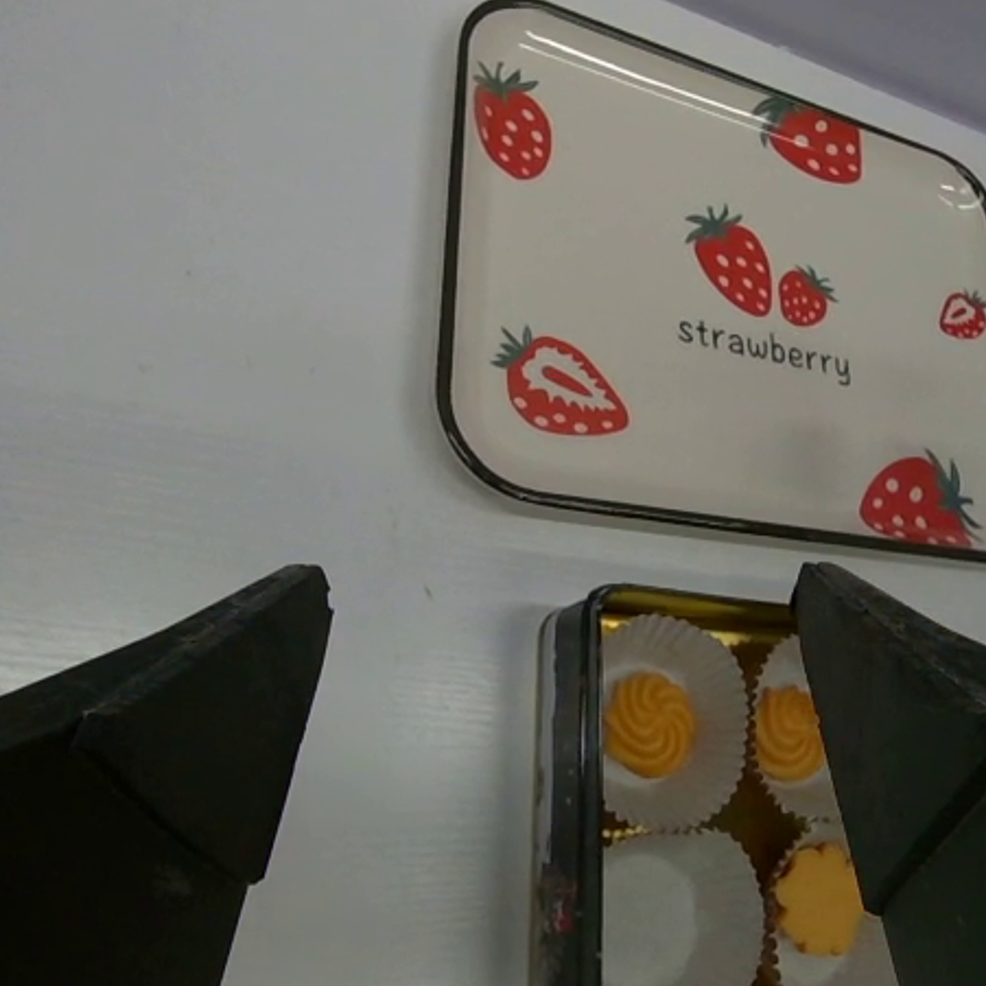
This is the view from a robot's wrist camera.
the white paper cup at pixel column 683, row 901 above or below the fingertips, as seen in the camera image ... Below.
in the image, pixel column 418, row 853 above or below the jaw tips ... Below.
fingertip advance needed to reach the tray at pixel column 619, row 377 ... 0.209 metres.
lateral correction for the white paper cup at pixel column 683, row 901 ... Right by 0.041 metres.
